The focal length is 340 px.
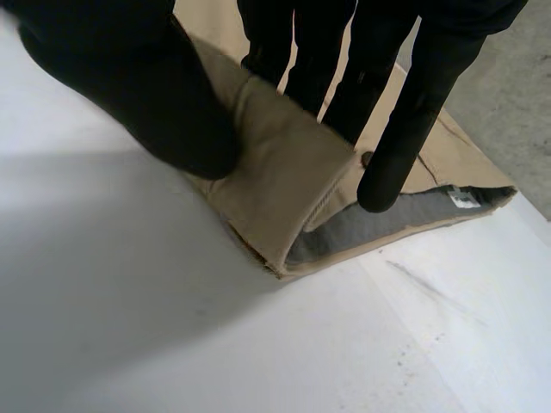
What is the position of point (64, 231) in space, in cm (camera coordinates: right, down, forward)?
(-6.2, 0.8, 9.9)

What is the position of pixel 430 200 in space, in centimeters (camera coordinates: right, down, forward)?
(12.4, -0.2, 26.7)

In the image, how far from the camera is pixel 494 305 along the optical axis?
223mm

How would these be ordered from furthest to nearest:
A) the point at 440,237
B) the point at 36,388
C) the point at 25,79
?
1. the point at 440,237
2. the point at 25,79
3. the point at 36,388

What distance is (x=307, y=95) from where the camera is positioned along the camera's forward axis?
5.47 inches

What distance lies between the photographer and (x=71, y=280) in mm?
93

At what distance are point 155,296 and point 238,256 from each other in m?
0.035

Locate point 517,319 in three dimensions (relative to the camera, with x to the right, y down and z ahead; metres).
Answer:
(0.169, 0.080, 0.232)

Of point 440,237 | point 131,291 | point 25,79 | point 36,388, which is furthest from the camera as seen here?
point 440,237

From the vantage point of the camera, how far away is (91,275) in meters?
0.096

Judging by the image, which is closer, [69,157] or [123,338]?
[123,338]

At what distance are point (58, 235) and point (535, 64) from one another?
2.233ft

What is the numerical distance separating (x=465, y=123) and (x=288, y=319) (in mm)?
617

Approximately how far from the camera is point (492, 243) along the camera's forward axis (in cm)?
29.7

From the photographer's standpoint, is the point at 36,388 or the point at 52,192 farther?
the point at 52,192

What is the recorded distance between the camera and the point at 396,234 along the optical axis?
0.206 meters

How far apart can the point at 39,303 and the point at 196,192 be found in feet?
0.217

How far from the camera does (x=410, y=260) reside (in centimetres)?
19.7

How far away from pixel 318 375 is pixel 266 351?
21mm

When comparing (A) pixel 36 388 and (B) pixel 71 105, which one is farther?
(B) pixel 71 105

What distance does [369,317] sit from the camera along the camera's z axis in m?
0.148

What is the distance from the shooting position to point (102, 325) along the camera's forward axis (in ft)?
0.294
